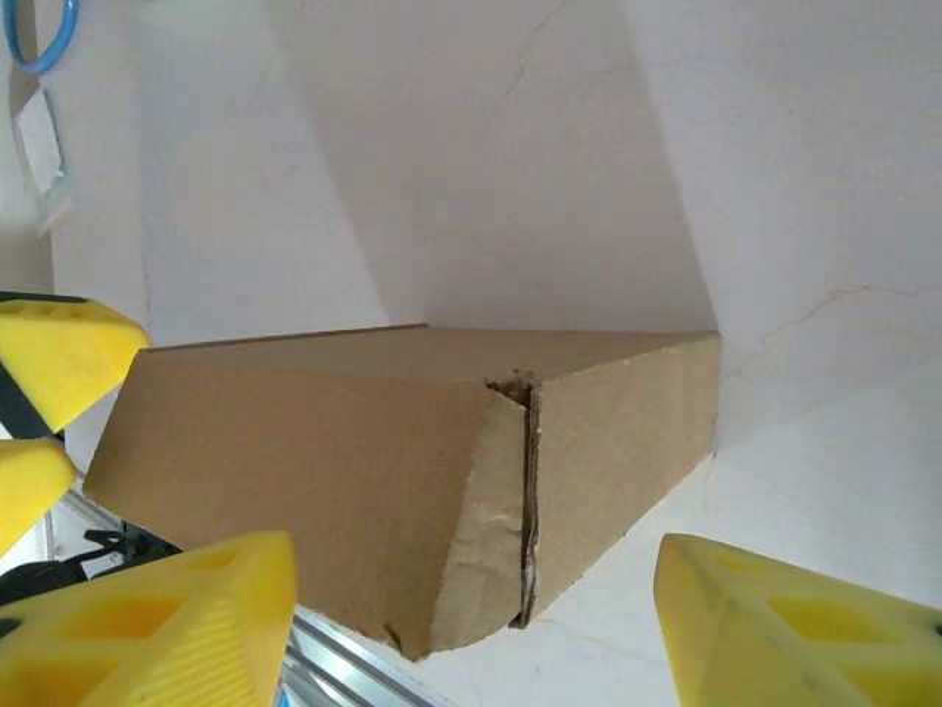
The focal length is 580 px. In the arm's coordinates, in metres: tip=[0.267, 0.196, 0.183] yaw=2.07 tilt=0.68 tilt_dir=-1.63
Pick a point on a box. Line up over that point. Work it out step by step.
Box: pixel (449, 472)
Spot straight below the gripper: (537, 518)
Error right in the picture ≈ -0.009 m
Error up in the picture ≈ 0.012 m
Picture right, in the arm's axes = (cos(yaw), sin(yaw)) = (cos(2.07), sin(2.07)) = (-0.479, 0.878)
Picture up, in the arm's axes = (-sin(yaw), cos(yaw)) = (-0.878, -0.479)
Move = error right × picture right + error up × picture up = -0.009 × (-0.479, 0.878) + 0.012 × (-0.878, -0.479) = (-0.006, -0.014) m
Goal = tip + move = (0.267, 0.196) + (-0.006, -0.014) = (0.261, 0.182) m
Distance to move = √((-0.006)² + (-0.014)²) = 0.015 m
Lined up already (within 0.02 m)? 0.015 < 0.02, so yes
